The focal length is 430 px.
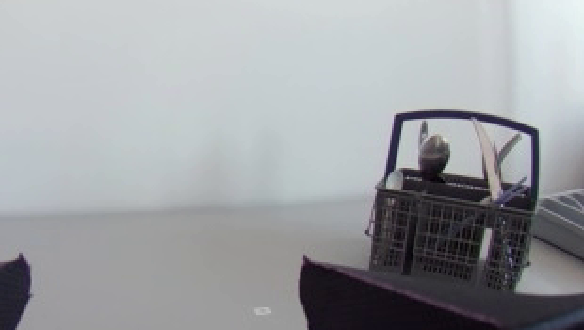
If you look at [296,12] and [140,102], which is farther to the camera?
[296,12]

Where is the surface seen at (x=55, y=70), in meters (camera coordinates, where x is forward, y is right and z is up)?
(0.664, -0.414, 0.173)

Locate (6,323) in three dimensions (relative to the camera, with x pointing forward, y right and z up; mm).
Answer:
(74, -61, -37)

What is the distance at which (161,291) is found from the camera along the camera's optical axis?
0.482 metres

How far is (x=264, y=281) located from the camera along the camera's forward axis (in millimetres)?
535

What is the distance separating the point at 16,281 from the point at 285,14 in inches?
31.07

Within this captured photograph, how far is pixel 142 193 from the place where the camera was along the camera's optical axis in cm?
76.4

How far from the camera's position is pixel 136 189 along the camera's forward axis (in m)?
0.759

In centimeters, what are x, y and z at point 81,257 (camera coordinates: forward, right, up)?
(54.9, -29.5, -13.6)

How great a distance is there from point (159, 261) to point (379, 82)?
1.948 feet

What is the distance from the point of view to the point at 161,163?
0.767 metres

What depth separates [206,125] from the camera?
0.785 metres

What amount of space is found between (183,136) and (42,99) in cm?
27.4

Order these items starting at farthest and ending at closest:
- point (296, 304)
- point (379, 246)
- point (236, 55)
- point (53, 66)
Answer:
point (236, 55) > point (53, 66) > point (379, 246) > point (296, 304)

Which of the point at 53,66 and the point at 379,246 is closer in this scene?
the point at 379,246

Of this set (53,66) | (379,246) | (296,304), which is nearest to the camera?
(296,304)

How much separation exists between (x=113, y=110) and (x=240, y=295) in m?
0.428

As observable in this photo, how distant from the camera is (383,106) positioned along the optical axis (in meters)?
0.919

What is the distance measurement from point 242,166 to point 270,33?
0.264 metres

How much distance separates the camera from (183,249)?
0.614 m

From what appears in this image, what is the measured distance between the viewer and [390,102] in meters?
0.924

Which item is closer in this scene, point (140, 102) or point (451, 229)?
point (451, 229)

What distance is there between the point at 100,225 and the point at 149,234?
0.330ft
